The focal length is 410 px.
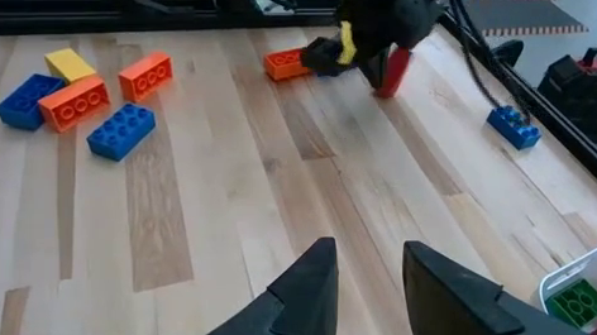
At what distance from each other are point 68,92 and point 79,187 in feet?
0.368

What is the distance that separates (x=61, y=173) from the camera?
411mm

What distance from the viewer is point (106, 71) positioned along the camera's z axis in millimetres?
532

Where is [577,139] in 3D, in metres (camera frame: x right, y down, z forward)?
(0.367, -0.037, 0.510)

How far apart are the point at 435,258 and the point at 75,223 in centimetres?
36.4

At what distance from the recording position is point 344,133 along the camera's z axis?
1.622 feet

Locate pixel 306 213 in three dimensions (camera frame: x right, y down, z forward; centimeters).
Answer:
(0.9, 4.5, 40.4)

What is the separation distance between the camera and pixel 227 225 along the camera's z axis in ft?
1.263

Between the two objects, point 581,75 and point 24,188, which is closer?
point 24,188

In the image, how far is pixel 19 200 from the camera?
15.17 inches

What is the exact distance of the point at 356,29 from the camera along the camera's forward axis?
45.6 cm

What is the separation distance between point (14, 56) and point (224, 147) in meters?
0.298

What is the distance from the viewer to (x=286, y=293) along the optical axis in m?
0.073

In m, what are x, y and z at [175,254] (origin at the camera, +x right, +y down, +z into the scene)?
(-0.105, 0.075, 0.359)

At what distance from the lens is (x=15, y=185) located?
0.397 m

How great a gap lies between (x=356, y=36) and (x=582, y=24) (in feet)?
10.874

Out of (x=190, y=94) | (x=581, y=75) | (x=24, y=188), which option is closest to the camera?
(x=24, y=188)

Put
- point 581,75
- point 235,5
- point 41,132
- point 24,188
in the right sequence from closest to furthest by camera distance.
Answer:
1. point 24,188
2. point 41,132
3. point 235,5
4. point 581,75

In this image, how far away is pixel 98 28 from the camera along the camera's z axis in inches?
23.23

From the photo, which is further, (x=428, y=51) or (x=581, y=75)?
(x=581, y=75)

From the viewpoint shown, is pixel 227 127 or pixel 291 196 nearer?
pixel 291 196

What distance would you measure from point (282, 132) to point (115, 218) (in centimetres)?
19.9

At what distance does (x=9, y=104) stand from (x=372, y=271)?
39.9cm
